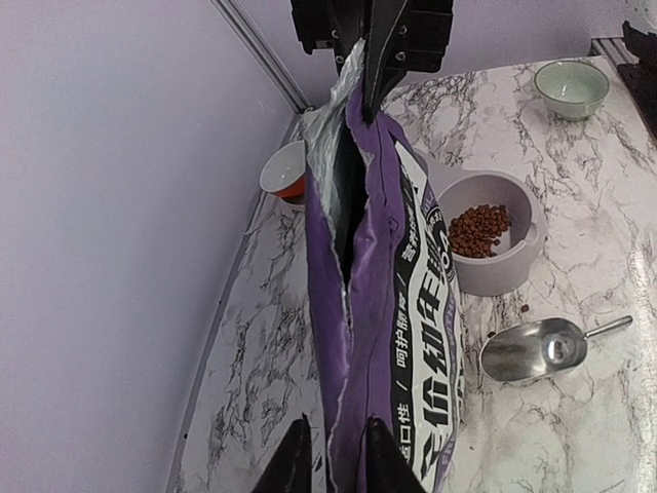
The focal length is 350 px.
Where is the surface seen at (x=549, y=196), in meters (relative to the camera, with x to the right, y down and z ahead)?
(0.285, -0.076, 0.396)

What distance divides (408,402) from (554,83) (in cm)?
54.1

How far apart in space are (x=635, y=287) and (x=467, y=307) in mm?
208

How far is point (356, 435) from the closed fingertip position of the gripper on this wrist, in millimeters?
6

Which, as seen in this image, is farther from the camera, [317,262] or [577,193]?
[577,193]

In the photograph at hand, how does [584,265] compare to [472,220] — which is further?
[472,220]

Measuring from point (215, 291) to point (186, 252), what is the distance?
9.4 cm

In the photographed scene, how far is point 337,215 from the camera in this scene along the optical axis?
11.2 cm

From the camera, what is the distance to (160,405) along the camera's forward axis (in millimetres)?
488

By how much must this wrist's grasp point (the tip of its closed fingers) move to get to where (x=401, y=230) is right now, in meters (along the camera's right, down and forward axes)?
(0.032, -0.064, 0.074)

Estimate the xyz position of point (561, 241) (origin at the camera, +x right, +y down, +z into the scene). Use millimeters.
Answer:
(275, -14, 361)

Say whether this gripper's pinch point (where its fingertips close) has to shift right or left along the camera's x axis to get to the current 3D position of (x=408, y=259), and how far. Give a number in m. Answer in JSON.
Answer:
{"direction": "right", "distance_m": 0.036}

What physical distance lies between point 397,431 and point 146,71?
63.6 cm

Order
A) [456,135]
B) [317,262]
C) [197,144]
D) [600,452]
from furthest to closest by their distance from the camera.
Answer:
1. [197,144]
2. [456,135]
3. [600,452]
4. [317,262]

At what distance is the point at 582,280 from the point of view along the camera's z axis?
326 millimetres

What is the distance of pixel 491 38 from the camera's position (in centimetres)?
57.7

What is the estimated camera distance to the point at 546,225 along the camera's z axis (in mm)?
374

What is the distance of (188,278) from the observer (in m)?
0.567

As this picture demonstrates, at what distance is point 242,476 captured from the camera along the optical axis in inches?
15.80

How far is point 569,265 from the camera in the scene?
34.3 centimetres

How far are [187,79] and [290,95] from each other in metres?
0.313

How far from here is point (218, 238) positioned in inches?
24.76

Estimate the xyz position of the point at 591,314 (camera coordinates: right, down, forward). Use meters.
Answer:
(0.280, 0.067, 0.304)

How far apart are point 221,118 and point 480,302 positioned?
0.581m

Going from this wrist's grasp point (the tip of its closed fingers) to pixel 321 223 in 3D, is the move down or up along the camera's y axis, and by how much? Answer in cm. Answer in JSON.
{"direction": "up", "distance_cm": 6.2}

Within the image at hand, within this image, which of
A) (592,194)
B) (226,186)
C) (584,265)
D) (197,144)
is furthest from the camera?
(226,186)

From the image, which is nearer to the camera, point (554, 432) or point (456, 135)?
point (554, 432)
